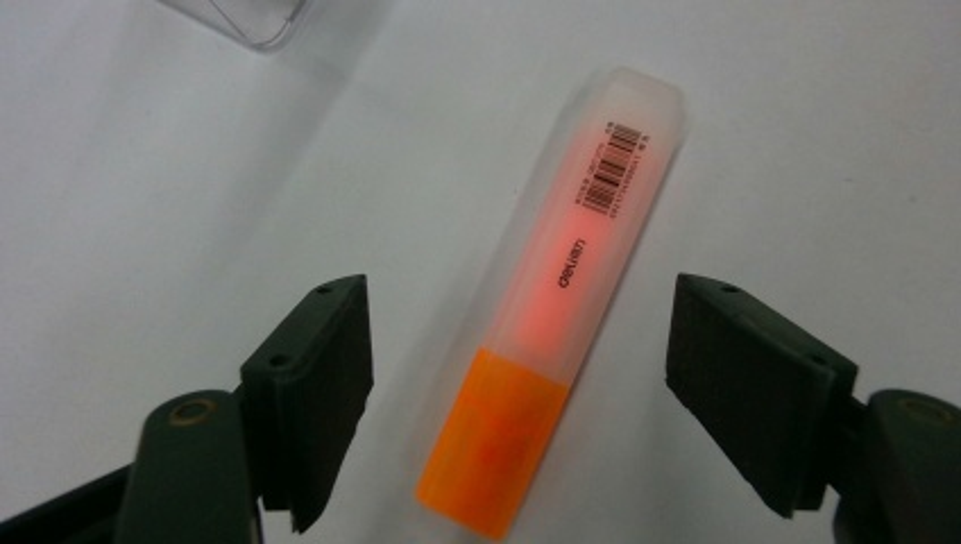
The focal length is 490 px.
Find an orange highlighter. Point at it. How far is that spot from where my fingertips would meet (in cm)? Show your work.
Where the fingertips would meet: pixel (522, 304), depth: about 11.4 cm
Orange highlighter: pixel (508, 404), depth: about 11.7 cm
Forward = object depth - fingertip depth = 11.7 - 11.4 = 0.3 cm
Right of the fingertips: about -0.3 cm
Down from the fingertips: about 2.4 cm
Distance = sqrt(forward^2 + right^2 + down^2) = sqrt(0.3^2 + (-0.3)^2 + 2.4^2) = 2.4 cm
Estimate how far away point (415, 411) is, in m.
0.13
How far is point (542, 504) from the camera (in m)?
0.13
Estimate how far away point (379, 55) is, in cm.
14.9
